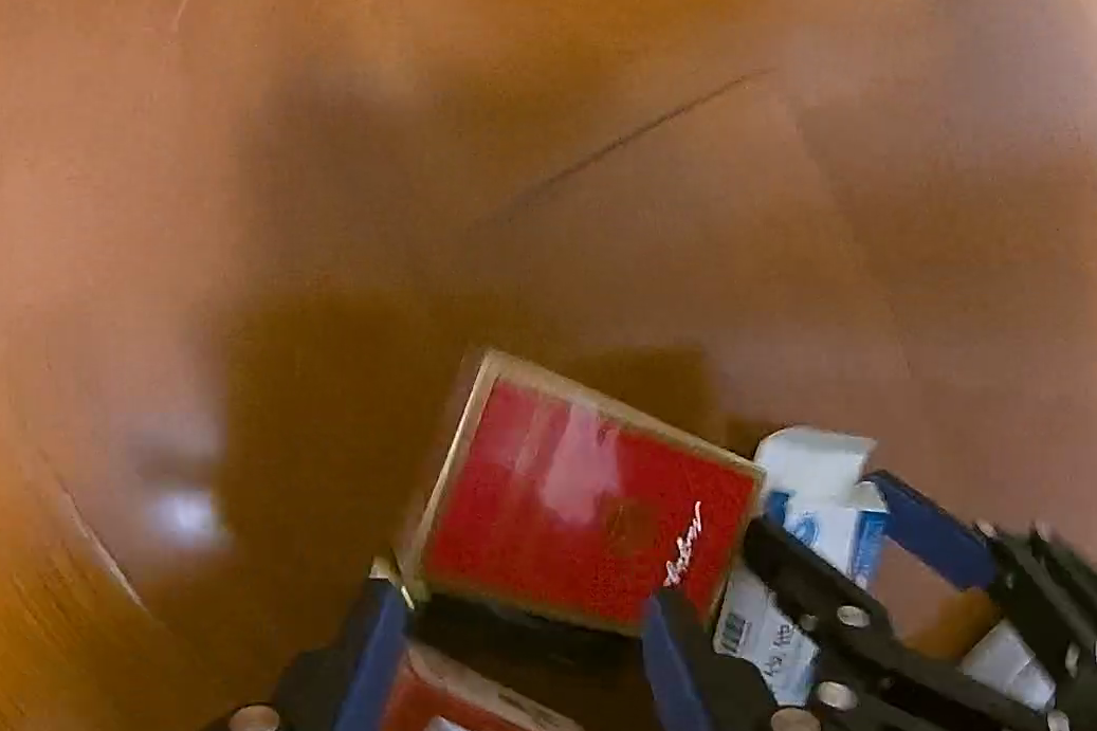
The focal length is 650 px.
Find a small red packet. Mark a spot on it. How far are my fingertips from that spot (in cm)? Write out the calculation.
Where the fingertips would meet: at (512, 605), depth ≈ 13.1 cm
Small red packet: at (565, 504), depth ≈ 13.1 cm
Forward = object depth - fingertip depth = 13.1 - 13.1 = 0.0 cm
Right of the fingertips ≈ 1.1 cm
Down from the fingertips ≈ -2.1 cm
Total distance = √(forward² + right² + down²) = √(0.0² + 1.1² + (-2.1)²) = 2.4 cm
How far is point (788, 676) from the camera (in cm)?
13.7
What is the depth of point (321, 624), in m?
0.16
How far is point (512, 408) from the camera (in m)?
0.13
